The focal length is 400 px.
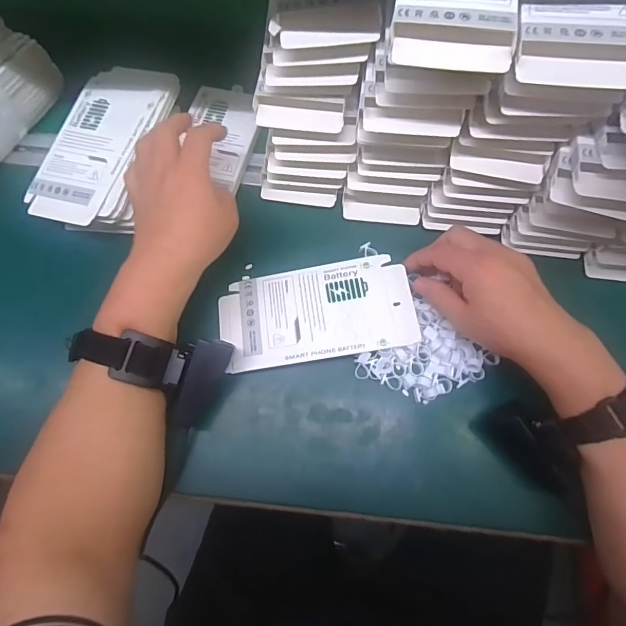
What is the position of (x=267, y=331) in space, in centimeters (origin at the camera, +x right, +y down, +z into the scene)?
(-4.1, 1.6, 35.8)

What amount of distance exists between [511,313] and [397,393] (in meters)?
0.115

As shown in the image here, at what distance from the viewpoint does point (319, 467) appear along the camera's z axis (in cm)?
33.0

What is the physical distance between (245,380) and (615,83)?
337 mm

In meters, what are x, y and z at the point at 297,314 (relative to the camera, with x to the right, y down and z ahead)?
(-0.014, 0.002, 0.361)

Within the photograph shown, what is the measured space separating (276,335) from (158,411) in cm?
11.2

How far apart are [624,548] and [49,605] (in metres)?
0.372

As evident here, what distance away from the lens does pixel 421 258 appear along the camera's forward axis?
1.136ft

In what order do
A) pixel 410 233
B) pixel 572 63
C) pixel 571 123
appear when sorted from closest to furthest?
pixel 572 63 → pixel 571 123 → pixel 410 233

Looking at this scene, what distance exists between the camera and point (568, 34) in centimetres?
25.2

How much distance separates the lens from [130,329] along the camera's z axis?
0.282 m

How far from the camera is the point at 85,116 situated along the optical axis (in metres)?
0.401

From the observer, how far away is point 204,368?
318 millimetres

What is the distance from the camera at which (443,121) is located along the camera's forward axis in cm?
31.2

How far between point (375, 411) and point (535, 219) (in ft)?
0.719

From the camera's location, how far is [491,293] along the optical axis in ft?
0.985

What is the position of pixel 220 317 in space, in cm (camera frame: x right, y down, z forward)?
(-8.5, 0.4, 36.8)

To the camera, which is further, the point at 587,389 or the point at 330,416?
the point at 330,416

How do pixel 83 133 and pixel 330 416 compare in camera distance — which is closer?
pixel 330 416

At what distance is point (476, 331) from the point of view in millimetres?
317

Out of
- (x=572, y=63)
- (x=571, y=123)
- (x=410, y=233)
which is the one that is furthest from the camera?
(x=410, y=233)

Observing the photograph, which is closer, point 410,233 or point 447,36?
point 447,36

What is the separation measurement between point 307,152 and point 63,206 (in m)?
0.230
